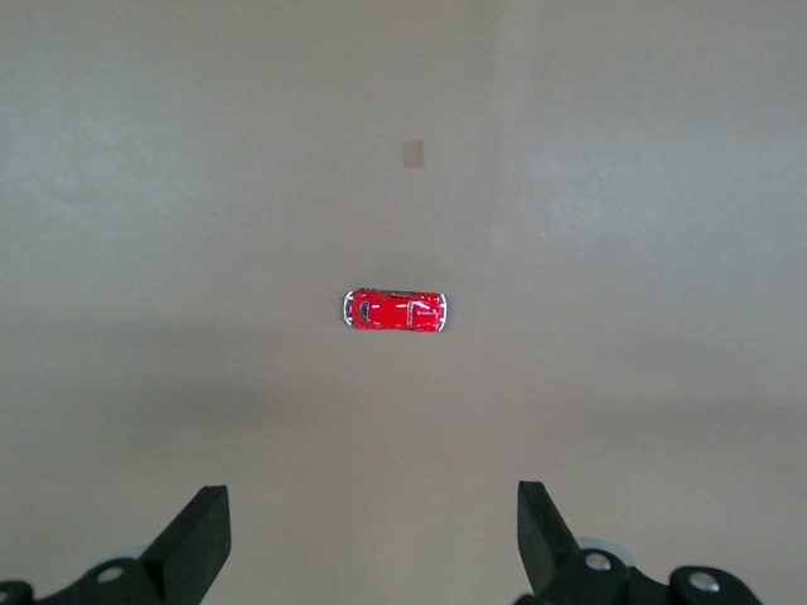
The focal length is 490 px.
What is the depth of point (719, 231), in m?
0.584
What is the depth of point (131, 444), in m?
0.583
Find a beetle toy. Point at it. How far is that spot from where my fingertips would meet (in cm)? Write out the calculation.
Where the fingertips would meet: at (376, 492), depth ≈ 16.4 cm
Beetle toy: at (394, 309), depth ≈ 54.9 cm
Forward = object depth - fingertip depth = 54.9 - 16.4 = 38.5 cm
Right of the fingertips ≈ -0.5 cm
Down from the fingertips ≈ -6.1 cm
Total distance = √(forward² + right² + down²) = √(38.5² + (-0.5)² + (-6.1)²) = 39.0 cm
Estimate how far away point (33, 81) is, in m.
0.527
